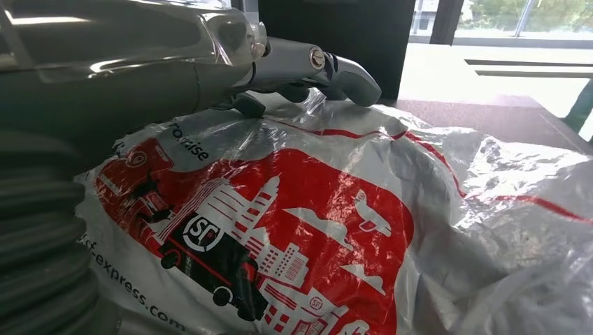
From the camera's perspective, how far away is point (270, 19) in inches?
12.06

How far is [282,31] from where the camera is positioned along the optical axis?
31.2 centimetres

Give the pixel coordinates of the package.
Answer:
(315, 231)
